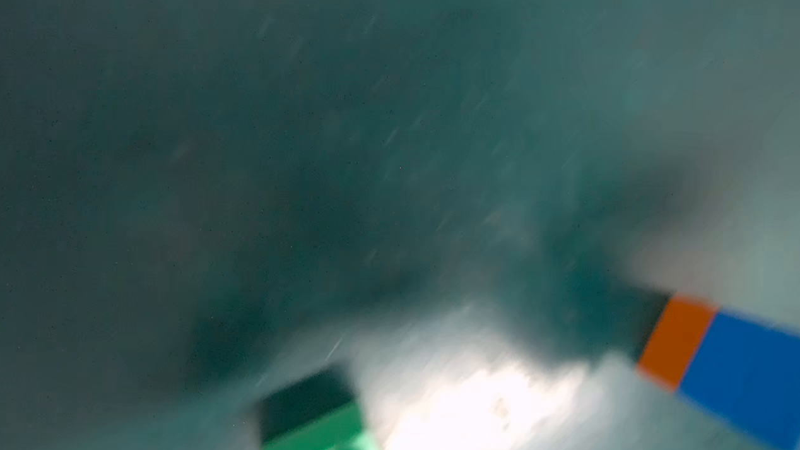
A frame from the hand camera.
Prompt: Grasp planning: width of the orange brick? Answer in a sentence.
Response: The width across the orange brick works out to 1.6 cm.

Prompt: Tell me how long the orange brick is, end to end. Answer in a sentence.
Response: Judging from the image, the orange brick is about 3.1 cm long.

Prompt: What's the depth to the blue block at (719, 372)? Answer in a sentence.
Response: From the viewpoint of this photo, the blue block at (719, 372) is 13.4 cm away.

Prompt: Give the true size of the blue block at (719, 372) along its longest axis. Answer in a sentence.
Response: The true length of the blue block at (719, 372), not its pixel size, is 2.9 cm.

